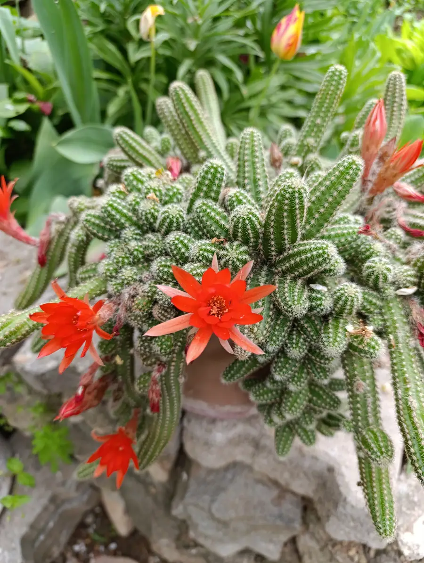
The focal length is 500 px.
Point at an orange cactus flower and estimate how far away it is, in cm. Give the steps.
Position in the image: (213, 308)
Endpoints: (145, 333), (276, 288)
Span in the image = sqrt((276 - 145)^2 + (333 - 288)^2) = 139 px
Actual span ≈ 6.1 cm
Distance from the camera = focal length * actual span / span in the image = 500 * 6.1 / 139 = 21.9 cm
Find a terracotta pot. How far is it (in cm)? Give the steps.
Position in the image: (212, 387)
Endpoints: (199, 355), (228, 418)
Span in the image = sqrt((228 - 199)^2 + (418 - 355)^2) = 69 px
Actual span ≈ 4.5 cm
Distance from the camera = focal length * actual span / span in the image = 500 * 4.5 / 69 = 32.6 cm
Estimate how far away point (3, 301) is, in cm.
39.5
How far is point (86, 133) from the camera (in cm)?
37.6
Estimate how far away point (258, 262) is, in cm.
27.1
